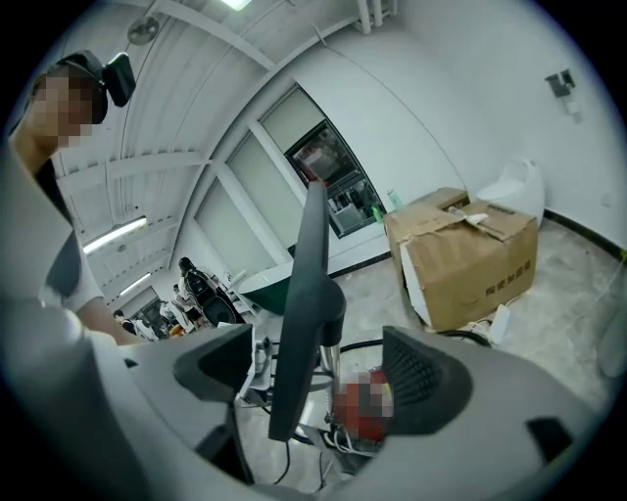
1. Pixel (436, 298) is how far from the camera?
59 centimetres
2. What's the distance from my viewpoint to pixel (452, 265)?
51 centimetres
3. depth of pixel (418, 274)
59 centimetres
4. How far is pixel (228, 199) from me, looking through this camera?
238 centimetres
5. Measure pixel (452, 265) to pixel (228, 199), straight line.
304 centimetres
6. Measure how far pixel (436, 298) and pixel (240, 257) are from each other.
313 centimetres
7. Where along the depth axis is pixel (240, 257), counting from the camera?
287 centimetres
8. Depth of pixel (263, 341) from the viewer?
21 centimetres
